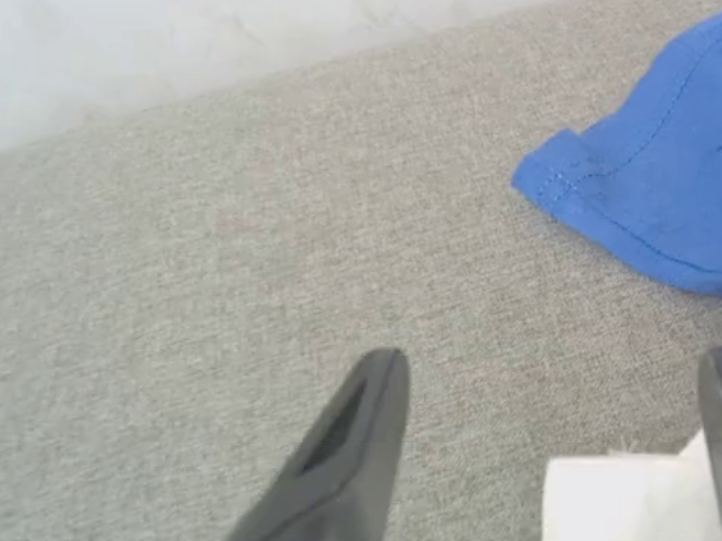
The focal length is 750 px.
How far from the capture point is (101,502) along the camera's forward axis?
8.28 inches

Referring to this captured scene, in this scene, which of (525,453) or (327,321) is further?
(327,321)

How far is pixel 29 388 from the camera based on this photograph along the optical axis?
24.9 centimetres

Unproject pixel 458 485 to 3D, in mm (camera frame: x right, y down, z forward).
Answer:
(22, 49, 173)

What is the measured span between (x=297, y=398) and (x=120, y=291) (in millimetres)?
85

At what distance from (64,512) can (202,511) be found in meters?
0.039

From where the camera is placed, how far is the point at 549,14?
1.001 ft

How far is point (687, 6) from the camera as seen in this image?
27.8cm

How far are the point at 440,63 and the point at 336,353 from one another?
0.142 m

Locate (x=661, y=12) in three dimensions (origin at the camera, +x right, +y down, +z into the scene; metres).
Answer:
(0.116, -0.103, 0.280)

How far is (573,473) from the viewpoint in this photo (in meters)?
0.157

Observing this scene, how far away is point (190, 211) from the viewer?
282 millimetres

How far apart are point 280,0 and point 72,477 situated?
297 mm

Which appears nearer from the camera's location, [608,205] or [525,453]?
[525,453]

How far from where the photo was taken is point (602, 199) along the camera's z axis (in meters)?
0.211

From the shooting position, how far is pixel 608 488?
151 millimetres

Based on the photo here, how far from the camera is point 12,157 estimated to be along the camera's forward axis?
14.09 inches

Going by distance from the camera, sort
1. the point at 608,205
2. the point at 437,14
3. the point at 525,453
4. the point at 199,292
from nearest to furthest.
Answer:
1. the point at 525,453
2. the point at 608,205
3. the point at 199,292
4. the point at 437,14

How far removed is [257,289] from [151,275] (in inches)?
1.62

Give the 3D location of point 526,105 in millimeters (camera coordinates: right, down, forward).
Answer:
(57, -58, 263)

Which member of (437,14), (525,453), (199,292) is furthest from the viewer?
(437,14)

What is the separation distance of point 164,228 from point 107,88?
0.232m

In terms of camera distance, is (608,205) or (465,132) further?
(465,132)
